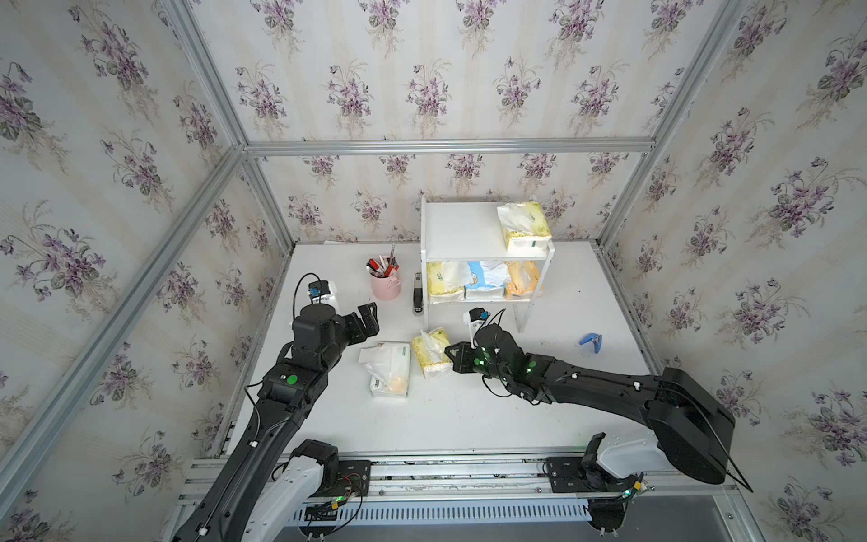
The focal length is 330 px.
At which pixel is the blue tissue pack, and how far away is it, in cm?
(479, 288), 83.7 cm
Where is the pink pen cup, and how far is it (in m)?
(385, 288), 1.009 m
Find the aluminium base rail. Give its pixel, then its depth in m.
(419, 489), 0.734 m
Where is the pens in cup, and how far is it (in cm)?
(381, 268), 102.3 cm
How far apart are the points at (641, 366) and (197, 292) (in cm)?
119.1
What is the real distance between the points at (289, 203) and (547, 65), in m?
0.88
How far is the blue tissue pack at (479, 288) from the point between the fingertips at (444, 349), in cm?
17.6
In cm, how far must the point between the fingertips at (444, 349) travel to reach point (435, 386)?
12.6
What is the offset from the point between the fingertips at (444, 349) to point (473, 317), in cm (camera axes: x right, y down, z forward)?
6.5, -9.0, -6.4
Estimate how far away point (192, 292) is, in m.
0.79
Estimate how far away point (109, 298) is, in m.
0.58
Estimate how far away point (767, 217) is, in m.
0.68
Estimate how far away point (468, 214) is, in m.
0.82
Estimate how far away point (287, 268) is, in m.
1.19
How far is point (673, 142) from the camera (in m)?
0.93
